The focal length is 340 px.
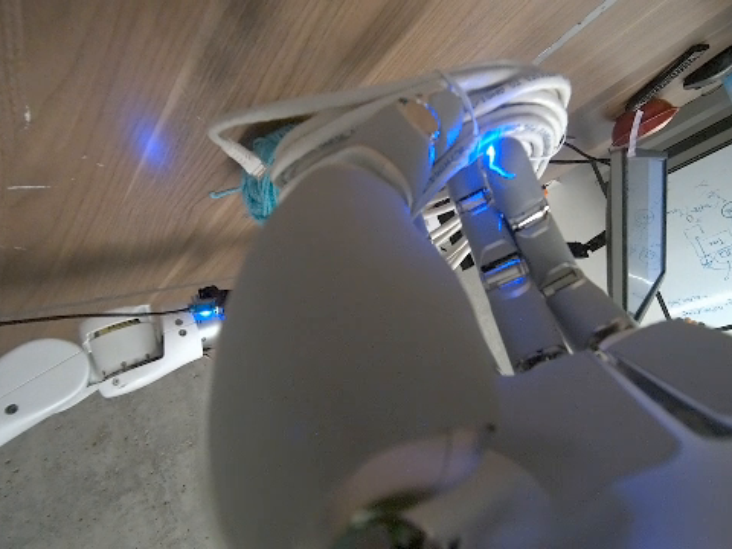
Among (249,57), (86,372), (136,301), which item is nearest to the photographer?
(249,57)

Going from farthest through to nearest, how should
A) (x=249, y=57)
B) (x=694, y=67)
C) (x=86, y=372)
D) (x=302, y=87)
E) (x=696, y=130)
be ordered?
(x=696, y=130)
(x=694, y=67)
(x=86, y=372)
(x=302, y=87)
(x=249, y=57)

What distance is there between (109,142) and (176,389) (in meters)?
0.65

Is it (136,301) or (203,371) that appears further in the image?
(203,371)

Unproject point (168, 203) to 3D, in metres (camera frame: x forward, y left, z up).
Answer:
(0.405, 0.220, 0.072)

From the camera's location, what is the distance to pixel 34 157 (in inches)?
11.23

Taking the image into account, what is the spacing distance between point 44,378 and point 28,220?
0.14 meters

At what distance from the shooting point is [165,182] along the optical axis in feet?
1.22

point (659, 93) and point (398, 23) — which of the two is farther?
point (659, 93)

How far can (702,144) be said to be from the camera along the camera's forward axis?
5.054ft

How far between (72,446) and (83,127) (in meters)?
0.64

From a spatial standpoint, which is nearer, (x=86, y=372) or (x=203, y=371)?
(x=86, y=372)

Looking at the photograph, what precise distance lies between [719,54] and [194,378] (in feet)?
4.68

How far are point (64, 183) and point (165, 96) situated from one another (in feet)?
0.43

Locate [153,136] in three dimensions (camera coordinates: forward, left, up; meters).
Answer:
(0.307, 0.178, 0.106)

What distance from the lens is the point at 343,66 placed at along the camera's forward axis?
1.024 ft

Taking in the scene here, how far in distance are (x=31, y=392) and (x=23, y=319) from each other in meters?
0.29

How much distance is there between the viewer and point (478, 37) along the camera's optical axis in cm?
34.0

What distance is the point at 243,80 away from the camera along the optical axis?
286mm

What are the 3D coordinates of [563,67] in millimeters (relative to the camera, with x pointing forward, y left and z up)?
(457, -273, 261)

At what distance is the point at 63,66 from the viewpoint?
0.23m

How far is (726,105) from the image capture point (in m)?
1.48

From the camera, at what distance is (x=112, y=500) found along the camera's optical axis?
664 mm
